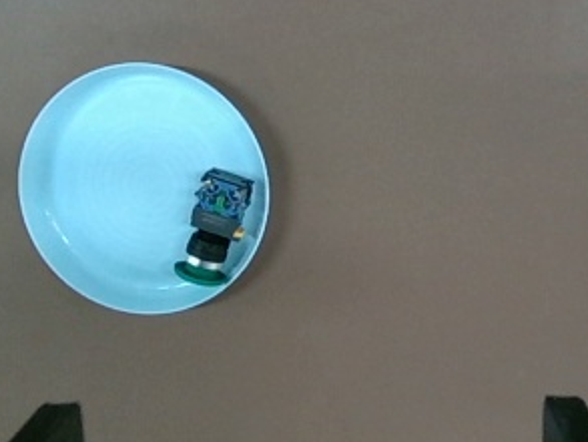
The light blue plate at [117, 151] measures 0.183 m across.
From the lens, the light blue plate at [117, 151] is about 0.571 m away.
